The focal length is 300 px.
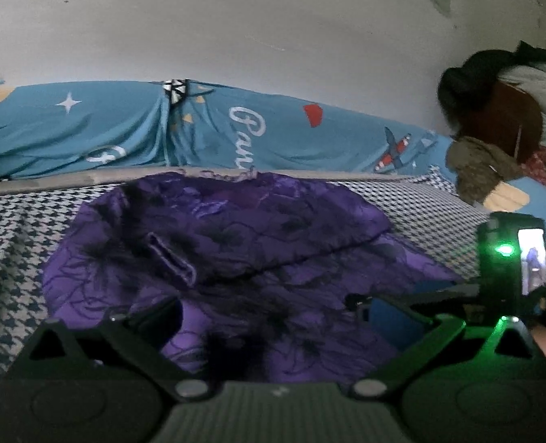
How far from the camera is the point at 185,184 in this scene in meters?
0.45

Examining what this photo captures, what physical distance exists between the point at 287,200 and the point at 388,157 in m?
0.48

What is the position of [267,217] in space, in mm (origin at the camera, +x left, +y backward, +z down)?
(8, -419, -6)

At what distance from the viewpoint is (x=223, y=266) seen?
1.030 ft

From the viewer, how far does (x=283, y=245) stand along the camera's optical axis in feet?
1.26

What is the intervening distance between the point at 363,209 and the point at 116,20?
0.61 m

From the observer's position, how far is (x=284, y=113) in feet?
2.10

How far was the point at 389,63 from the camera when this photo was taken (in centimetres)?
81.2

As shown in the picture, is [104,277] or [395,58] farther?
[395,58]

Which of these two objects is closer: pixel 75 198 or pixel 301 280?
pixel 301 280

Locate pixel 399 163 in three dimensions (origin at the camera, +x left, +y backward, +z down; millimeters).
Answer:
(-385, -858, -178)

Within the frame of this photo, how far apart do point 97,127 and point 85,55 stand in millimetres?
176

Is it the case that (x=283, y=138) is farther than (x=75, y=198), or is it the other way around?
(x=283, y=138)

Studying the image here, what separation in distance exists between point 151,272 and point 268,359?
14.5cm

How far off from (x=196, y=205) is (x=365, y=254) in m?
0.25

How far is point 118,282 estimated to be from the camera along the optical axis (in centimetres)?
24.3

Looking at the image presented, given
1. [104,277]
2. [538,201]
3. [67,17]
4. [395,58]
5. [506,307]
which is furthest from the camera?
[395,58]

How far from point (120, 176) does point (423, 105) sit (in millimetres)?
1015

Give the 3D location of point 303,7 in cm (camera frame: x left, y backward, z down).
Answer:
(-7.2, -61.4, -53.5)

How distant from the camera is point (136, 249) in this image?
0.31 metres

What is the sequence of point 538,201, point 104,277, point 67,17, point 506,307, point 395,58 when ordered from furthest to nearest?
1. point 395,58
2. point 538,201
3. point 67,17
4. point 104,277
5. point 506,307

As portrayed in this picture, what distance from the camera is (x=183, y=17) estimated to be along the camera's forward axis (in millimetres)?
511

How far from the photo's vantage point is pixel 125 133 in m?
0.48
